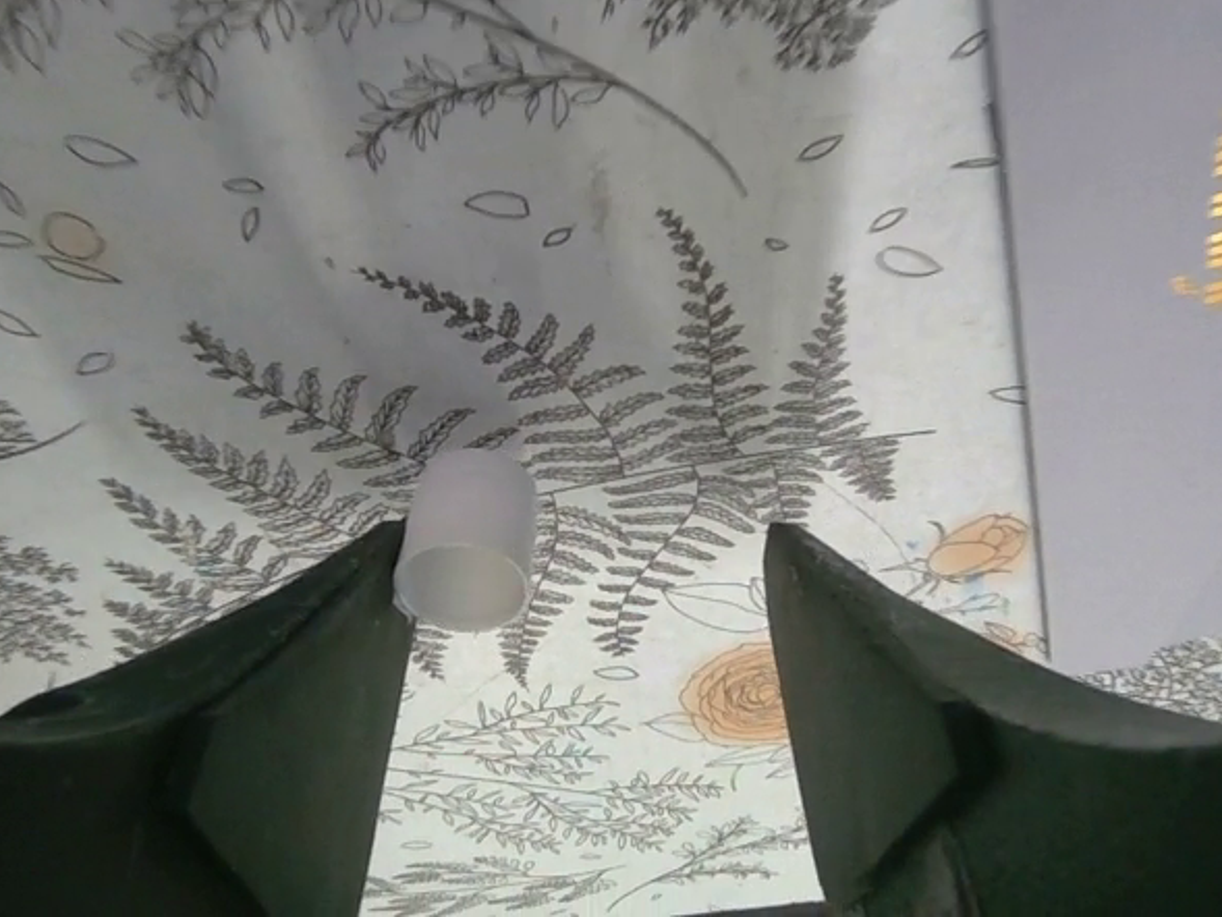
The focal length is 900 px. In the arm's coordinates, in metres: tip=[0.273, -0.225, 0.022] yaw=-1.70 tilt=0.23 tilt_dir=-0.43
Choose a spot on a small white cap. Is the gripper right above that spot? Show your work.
Small white cap: at (463, 573)
Where the gripper would land: (583, 499)
Offset right in the image: about -0.019 m
Offset up in the image: about 0.012 m, ignoring height (the point only appears below the landing spot because of the viewpoint)
Image right, in the arm's axes = (cos(yaw), sin(yaw)) = (cos(-1.70), sin(-1.70)) = (-0.129, -0.992)
Image up, in the arm's axes = (-sin(yaw), cos(yaw)) = (0.992, -0.129)
Move = offset right * image right + offset up * image up = -0.019 * (-0.129, -0.992) + 0.012 * (0.992, -0.129) = (0.014, 0.017) m
Goal = tip + move = (0.273, -0.225) + (0.014, 0.017) = (0.287, -0.208) m
Distance to move = sqrt(0.014^2 + 0.017^2) = 0.022 m
Lined up (within 0.02 m)? 0.022 >= 0.02, so no
